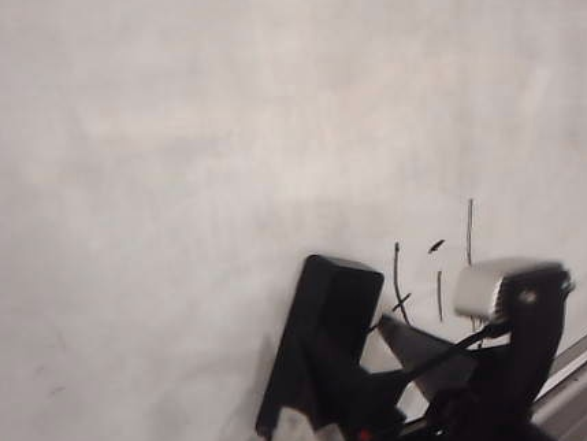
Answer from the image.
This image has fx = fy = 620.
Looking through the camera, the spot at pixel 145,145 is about 311 mm away.
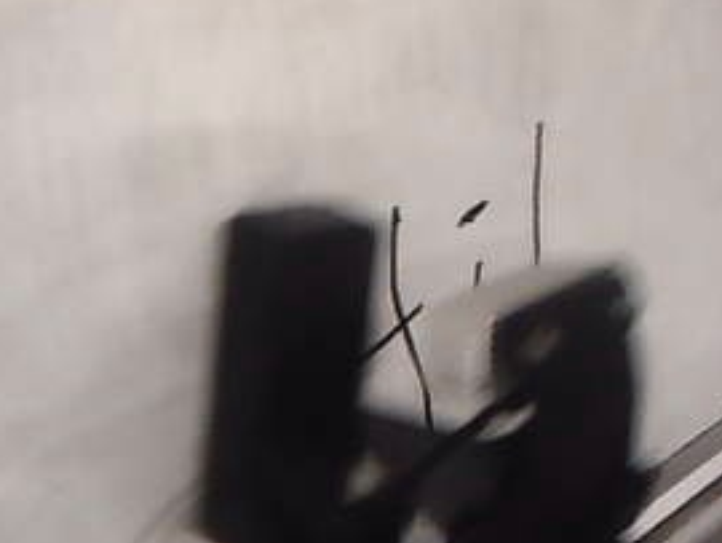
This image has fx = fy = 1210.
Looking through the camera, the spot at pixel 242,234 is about 372 mm away.
